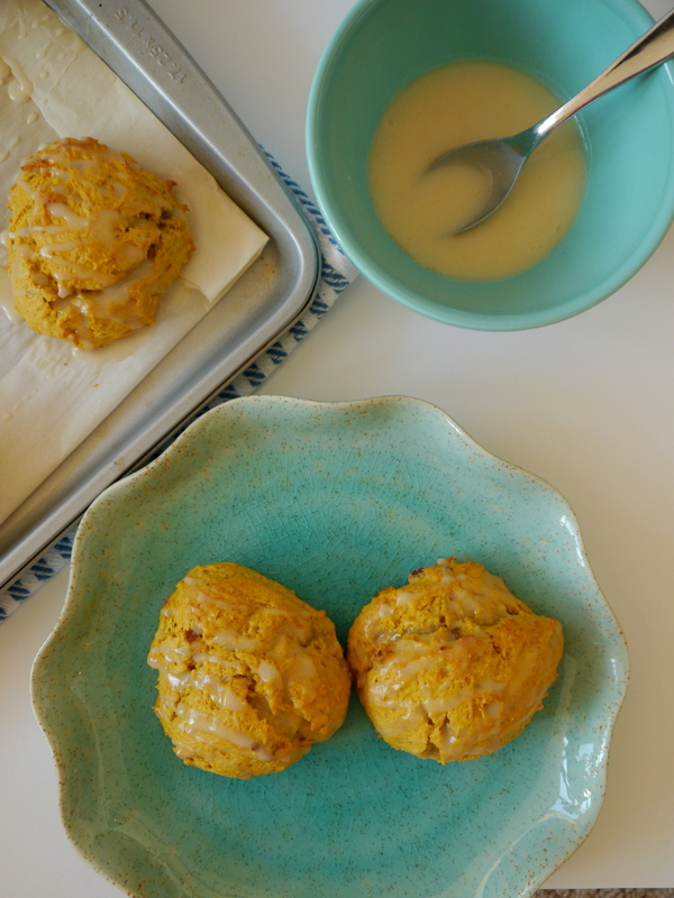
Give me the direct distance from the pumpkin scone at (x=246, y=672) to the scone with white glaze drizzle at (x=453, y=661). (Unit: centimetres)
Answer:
7.6 centimetres
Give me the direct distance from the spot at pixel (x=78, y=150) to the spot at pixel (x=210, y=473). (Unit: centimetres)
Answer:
13.6 centimetres
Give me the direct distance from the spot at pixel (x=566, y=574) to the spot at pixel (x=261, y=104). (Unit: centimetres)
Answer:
22.6 centimetres
